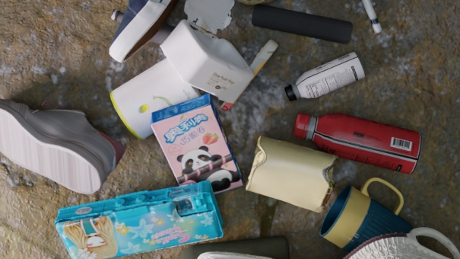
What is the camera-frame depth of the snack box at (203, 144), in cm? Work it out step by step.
Edge pixels: (180, 102), (215, 193)
True size across the view ≈ 13.7 cm
Apparent size = √((215 - 180)² + (193 - 102)²) = 97 px
Focal length ≈ 700 px
Distance from the camera = focal length × true size / apparent size = 700 × 13.7 / 97 = 98.9 cm
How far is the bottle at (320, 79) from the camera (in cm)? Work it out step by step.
Edge pixels: (285, 94), (361, 63)
True size across the view ≈ 11.8 cm
Apparent size = √((361 - 285)² + (94 - 63)²) = 82 px
Distance from the camera = focal length × true size / apparent size = 700 × 11.8 / 82 = 100.7 cm
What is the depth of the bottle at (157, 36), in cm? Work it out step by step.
Edge pixels: (109, 16), (170, 33)
True size across the view ≈ 9.3 cm
Apparent size = √((170 - 109)² + (33 - 16)²) = 63 px
Distance from the camera = focal length × true size / apparent size = 700 × 9.3 / 63 = 103.3 cm
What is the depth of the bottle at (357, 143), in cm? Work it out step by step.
Edge pixels: (294, 124), (419, 154)
True size across the view ≈ 18.3 cm
Apparent size = √((419 - 294)² + (154 - 124)²) = 129 px
Distance from the camera = focal length × true size / apparent size = 700 × 18.3 / 129 = 99.3 cm
